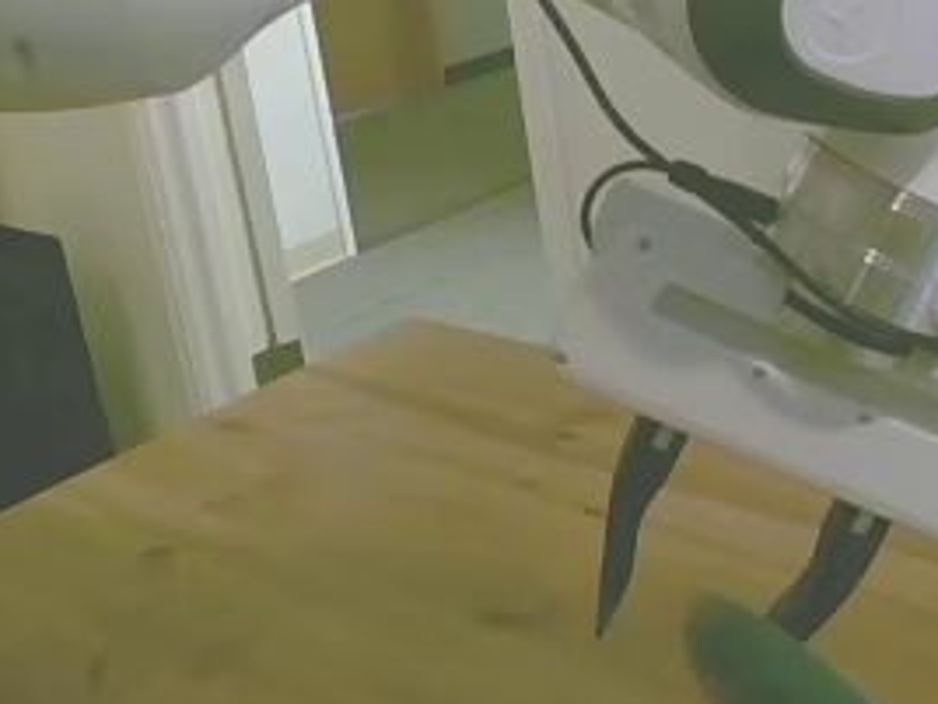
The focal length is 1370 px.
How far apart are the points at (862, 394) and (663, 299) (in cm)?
8.4
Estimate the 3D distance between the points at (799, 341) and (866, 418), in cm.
3.9
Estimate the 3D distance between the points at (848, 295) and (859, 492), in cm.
8.9
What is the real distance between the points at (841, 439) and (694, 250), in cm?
9.3
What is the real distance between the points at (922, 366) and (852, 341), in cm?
3.2
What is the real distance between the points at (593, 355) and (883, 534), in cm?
13.6
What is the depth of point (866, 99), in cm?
44.1
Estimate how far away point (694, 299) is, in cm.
52.2
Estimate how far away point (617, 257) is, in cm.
51.8
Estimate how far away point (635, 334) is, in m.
0.52
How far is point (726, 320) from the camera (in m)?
0.52
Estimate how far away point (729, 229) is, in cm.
52.7
